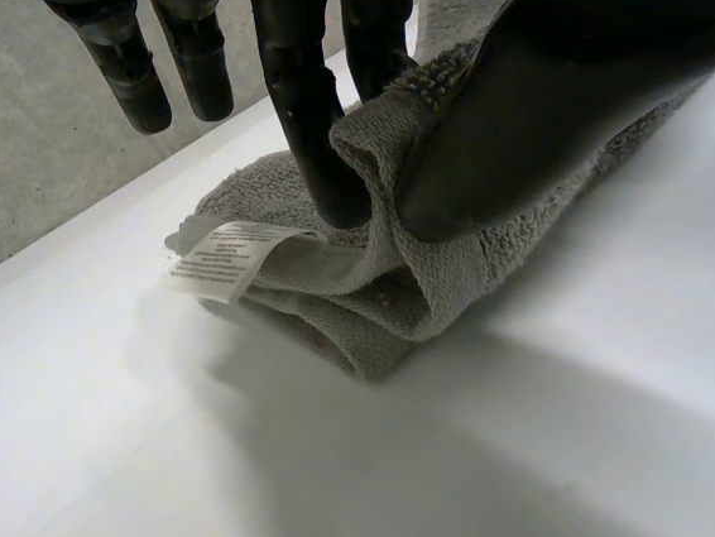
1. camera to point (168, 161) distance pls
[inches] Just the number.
25.9
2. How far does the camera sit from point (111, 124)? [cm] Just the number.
63.1
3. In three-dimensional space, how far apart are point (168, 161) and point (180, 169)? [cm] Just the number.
8.8
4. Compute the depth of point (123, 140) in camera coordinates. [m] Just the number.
0.643
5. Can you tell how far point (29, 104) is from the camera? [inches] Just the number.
22.8
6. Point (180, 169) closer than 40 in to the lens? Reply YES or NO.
YES
